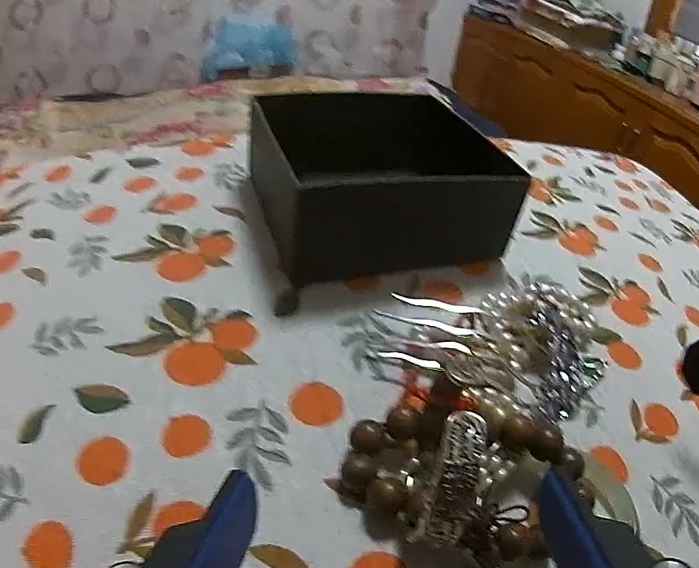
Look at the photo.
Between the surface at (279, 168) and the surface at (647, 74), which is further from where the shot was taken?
The surface at (647, 74).
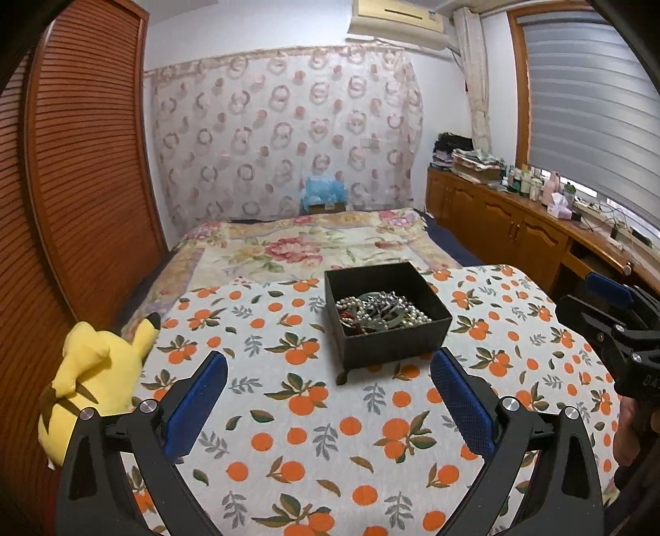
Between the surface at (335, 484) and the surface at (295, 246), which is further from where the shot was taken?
The surface at (295, 246).
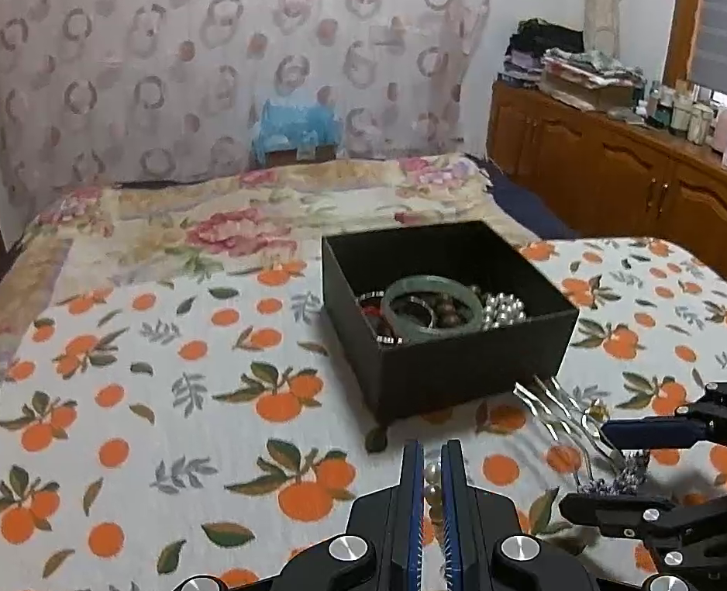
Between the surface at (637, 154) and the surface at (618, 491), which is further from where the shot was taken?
The surface at (637, 154).
